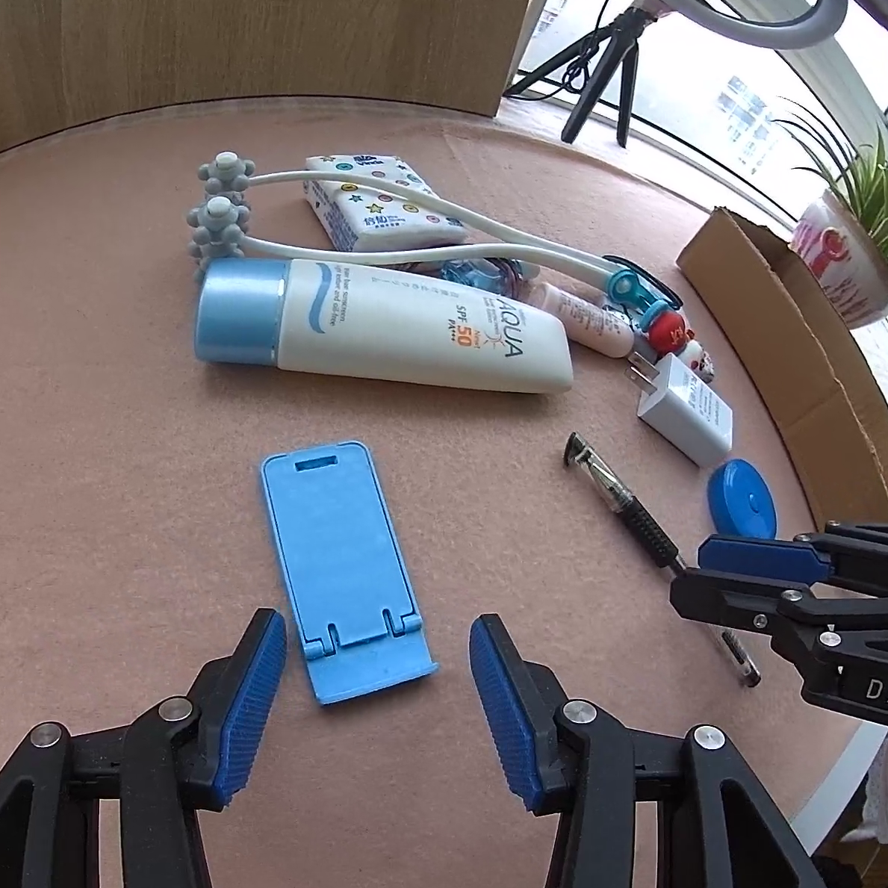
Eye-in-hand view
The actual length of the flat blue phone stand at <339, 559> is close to 77 millimeters.
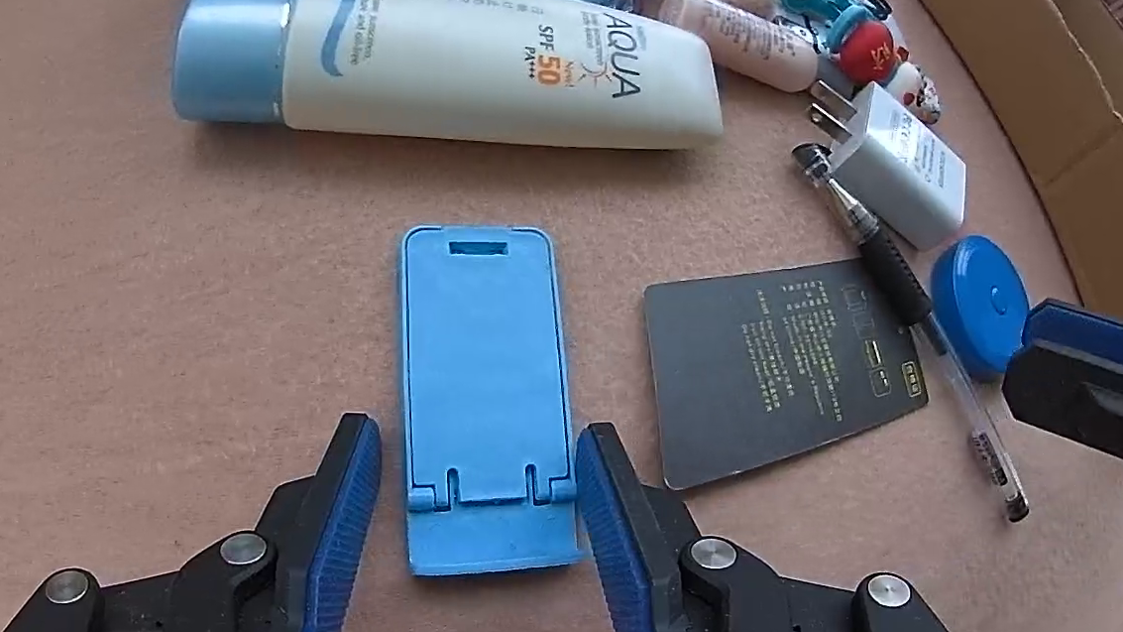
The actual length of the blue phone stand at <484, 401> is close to 77 millimeters.
